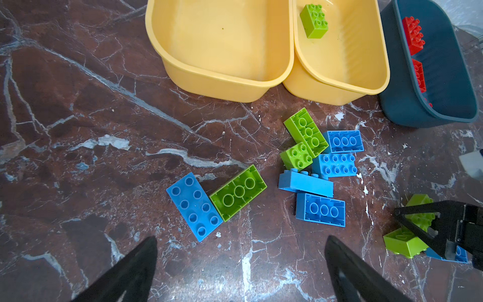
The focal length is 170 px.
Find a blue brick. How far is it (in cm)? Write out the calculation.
Location: (190, 198)
Edges: (178, 180), (211, 232)
Apparent size = √((211 - 178)² + (232 - 180)²) = 62 px
Physical size ≈ 6.3 cm
Distance = focal length · physical size / apparent size = 170 · 6.3 / 62 = 17.3 cm
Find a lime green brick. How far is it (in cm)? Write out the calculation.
Location: (312, 17)
Edges: (303, 25), (324, 17)
Apparent size = √((324 - 303)² + (25 - 17)²) = 22 px
Physical size ≈ 3.8 cm
Distance = focal length · physical size / apparent size = 170 · 3.8 / 22 = 29.4 cm
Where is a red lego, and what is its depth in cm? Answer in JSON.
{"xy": [411, 27], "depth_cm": 33.4}
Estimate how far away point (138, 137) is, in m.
0.20
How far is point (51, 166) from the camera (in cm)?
17.3
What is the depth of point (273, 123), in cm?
25.8
